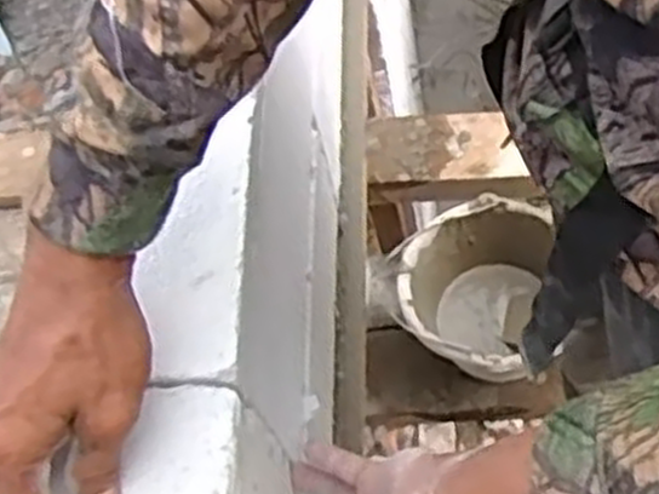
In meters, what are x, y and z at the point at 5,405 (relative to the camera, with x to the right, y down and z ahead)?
(-0.133, 0.065, 0.424)

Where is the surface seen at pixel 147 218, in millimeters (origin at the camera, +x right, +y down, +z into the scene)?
(-77, -13, 429)

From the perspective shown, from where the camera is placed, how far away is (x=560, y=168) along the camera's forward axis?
502mm

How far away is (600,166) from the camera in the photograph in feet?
1.56

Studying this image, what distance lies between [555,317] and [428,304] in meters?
0.70

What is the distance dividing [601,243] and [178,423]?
22.8 centimetres

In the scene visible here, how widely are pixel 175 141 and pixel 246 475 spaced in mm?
185

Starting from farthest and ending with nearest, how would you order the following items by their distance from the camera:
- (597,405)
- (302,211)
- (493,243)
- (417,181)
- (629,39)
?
1. (417,181)
2. (493,243)
3. (302,211)
4. (597,405)
5. (629,39)

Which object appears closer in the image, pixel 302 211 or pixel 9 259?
pixel 302 211

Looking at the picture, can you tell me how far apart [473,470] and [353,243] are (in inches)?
18.90

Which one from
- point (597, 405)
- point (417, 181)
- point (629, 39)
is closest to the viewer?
point (629, 39)

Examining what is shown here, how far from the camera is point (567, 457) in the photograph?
45.7cm

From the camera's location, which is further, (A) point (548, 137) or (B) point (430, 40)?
(B) point (430, 40)

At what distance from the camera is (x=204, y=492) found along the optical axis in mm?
469

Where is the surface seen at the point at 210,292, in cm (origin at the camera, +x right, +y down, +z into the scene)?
(-6.1, 2.3, 51.4)

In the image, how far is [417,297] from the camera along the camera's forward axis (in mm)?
1264

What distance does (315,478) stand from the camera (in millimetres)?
631

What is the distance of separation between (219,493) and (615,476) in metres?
0.19

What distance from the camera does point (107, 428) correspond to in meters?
0.44

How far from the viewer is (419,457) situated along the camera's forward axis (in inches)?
21.17

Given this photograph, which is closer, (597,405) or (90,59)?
(90,59)

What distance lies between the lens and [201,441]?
0.48 m

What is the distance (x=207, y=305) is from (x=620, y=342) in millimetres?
288
